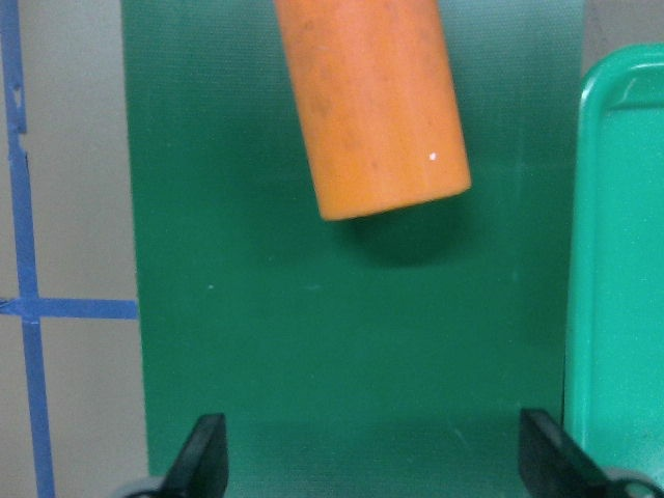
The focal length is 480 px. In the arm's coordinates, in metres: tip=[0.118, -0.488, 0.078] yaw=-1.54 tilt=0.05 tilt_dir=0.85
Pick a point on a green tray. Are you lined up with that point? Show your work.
Green tray: at (614, 393)
Going straight down, the gripper lands at: (368, 403)
Gap right in the image: about 0.123 m
Gap up in the image: about -0.024 m, after correcting for the viewing angle (in raw pixels, the point is above the landing spot)
Image right, in the arm's axes = (cos(yaw), sin(yaw)) = (cos(-1.54), sin(-1.54)) = (0.031, -1.000)
Image up, in the arm's axes = (-sin(yaw), cos(yaw)) = (1.000, 0.031)
Move = gap right * image right + gap up * image up = 0.123 * (0.031, -1.000) + (-0.024) * (1.000, 0.031) = (-0.020, -0.124) m
Target = tip + move = (0.118, -0.488) + (-0.020, -0.124) = (0.098, -0.612) m
Distance to move = sqrt((-0.020)^2 + (-0.124)^2) = 0.126 m
Lined up (within 0.02 m)? 0.126 >= 0.02, so no
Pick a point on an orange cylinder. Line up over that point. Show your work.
Orange cylinder: at (367, 59)
Going straight down, the gripper lands at: (368, 403)
Gap right in the image: about 0.001 m
Gap up in the image: about 0.111 m
Image right, in the arm's axes = (cos(yaw), sin(yaw)) = (cos(-1.54), sin(-1.54)) = (0.031, -1.000)
Image up, in the arm's axes = (-sin(yaw), cos(yaw)) = (1.000, 0.031)
Move = gap right * image right + gap up * image up = 0.001 * (0.031, -1.000) + 0.111 * (1.000, 0.031) = (0.111, 0.002) m
Target = tip + move = (0.118, -0.488) + (0.111, 0.002) = (0.229, -0.486) m
Distance to move = sqrt(0.111^2 + 0.002^2) = 0.111 m
Lined up before moving (within 0.02 m)? 0.111 >= 0.02, so no
